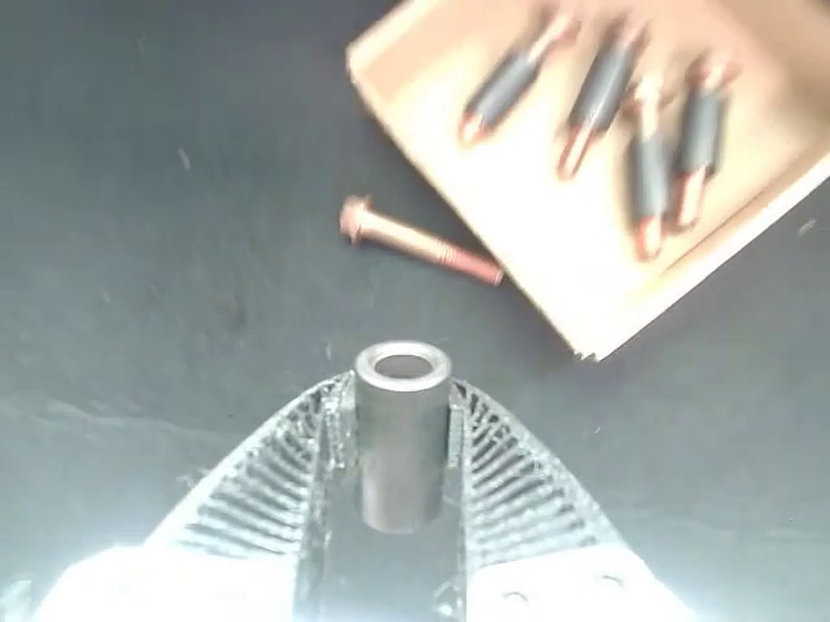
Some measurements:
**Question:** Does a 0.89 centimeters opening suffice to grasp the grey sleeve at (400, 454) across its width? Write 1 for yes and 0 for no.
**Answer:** 0

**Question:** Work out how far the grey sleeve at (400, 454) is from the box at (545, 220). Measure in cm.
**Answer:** Close to 16.2 centimeters.

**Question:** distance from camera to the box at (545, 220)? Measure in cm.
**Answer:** Looks like 25.6 centimeters.

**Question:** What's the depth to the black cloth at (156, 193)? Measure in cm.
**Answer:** It's about 28.1 centimeters away.

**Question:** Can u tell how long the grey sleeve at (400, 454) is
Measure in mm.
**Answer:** It's about 43 millimeters long.

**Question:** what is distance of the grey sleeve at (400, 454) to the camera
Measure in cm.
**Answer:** Estimated at 12.2 centimeters.

